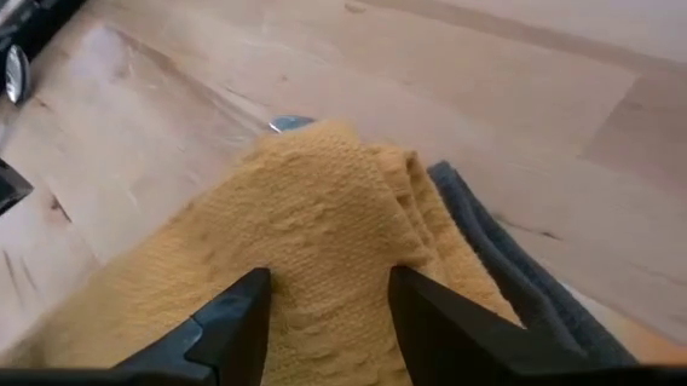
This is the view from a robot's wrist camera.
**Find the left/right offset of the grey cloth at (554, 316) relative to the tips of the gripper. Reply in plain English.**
About 7.4 cm to the right, I think.

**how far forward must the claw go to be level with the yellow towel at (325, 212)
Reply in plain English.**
1.4 cm along the approach axis.

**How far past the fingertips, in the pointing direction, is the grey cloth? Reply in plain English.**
Around 1.4 cm forward.

